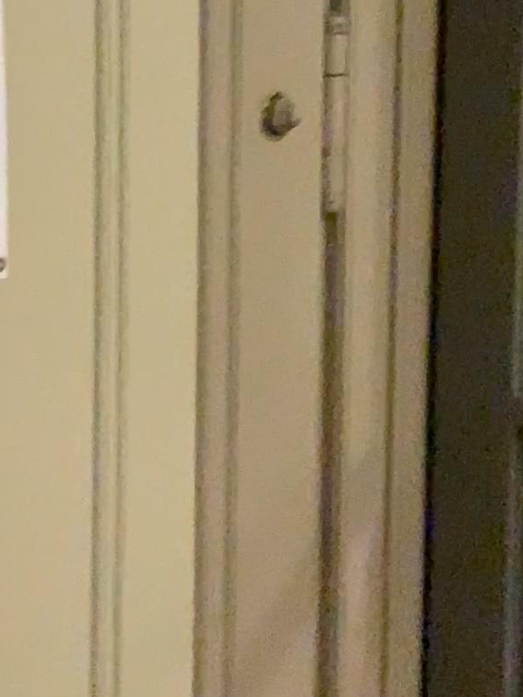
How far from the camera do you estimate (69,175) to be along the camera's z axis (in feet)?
4.60

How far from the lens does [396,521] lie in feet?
6.33

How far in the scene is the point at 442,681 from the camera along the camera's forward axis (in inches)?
79.3

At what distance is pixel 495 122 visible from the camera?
179 centimetres

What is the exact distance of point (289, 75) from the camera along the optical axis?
1632 millimetres

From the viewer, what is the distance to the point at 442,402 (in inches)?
75.1

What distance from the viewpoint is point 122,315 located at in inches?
58.2

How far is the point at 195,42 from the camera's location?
1.48 meters

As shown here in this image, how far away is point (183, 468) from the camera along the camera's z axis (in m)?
1.60
